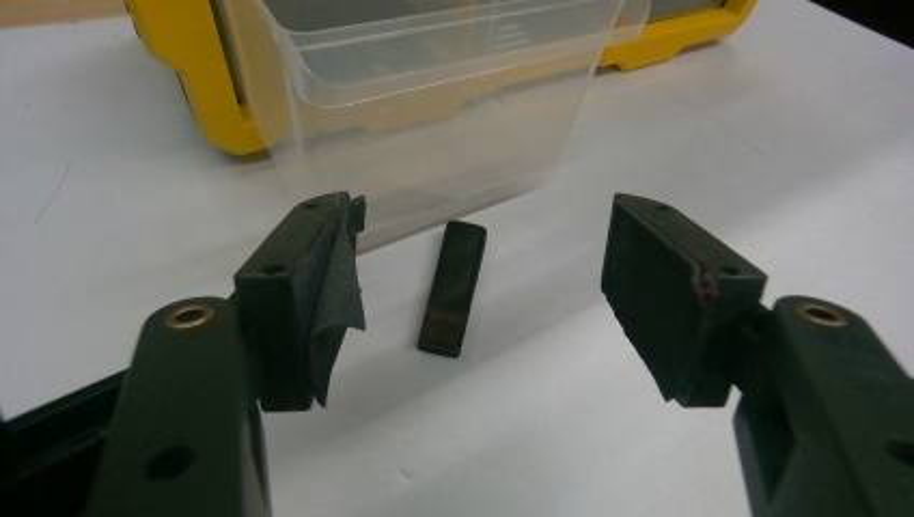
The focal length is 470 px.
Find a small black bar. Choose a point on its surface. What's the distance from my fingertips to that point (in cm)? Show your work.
Where the fingertips would meet: at (477, 238), depth ≈ 10.8 cm
Small black bar: at (453, 285), depth ≈ 18.5 cm
Forward = object depth − fingertip depth = 18.5 − 10.8 = 7.7 cm
Right of the fingertips ≈ -0.6 cm
Down from the fingertips ≈ 1.5 cm
Distance = √(forward² + right² + down²) = √(7.7² + (-0.6)² + 1.5²) = 7.9 cm
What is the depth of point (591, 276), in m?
0.206
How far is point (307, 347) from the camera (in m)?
0.081
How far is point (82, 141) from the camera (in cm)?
22.0
